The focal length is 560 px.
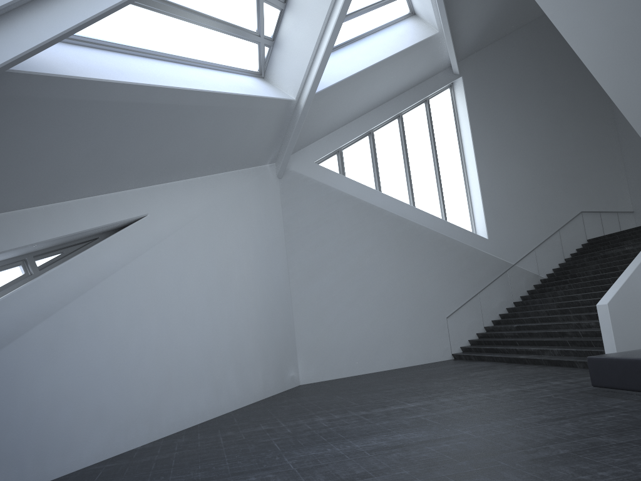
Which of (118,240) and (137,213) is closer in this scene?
(118,240)

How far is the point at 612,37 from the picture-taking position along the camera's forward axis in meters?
11.2

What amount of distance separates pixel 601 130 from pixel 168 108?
66.2 ft

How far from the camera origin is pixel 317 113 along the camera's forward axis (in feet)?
49.3

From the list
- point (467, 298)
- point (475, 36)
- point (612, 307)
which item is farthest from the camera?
point (475, 36)

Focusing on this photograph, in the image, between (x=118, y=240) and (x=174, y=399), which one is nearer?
(x=118, y=240)

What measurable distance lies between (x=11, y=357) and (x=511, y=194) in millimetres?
17123

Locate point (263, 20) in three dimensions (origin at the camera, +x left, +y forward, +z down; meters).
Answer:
(1.23, 12.06, -4.77)

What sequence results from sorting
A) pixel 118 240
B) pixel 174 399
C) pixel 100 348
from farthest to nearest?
pixel 174 399, pixel 118 240, pixel 100 348

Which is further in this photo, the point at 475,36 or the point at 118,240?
the point at 475,36

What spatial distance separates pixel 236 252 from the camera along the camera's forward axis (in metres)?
12.2

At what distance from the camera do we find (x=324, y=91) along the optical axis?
1445 cm

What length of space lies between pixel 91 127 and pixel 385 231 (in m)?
10.6

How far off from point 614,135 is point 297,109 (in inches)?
638

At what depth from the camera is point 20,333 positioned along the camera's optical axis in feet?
21.5

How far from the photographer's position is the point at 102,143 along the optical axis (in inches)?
311

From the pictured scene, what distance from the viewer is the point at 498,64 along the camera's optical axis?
20.7 metres

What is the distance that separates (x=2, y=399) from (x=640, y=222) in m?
23.7

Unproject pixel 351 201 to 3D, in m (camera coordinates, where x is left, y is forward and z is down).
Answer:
(-0.91, 16.34, -1.15)

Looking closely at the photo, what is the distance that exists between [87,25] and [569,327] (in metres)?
12.7

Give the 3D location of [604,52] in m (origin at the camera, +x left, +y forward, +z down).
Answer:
(-6.03, 11.79, -3.98)

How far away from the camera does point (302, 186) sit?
1562 cm

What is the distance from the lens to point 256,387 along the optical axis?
1208 cm
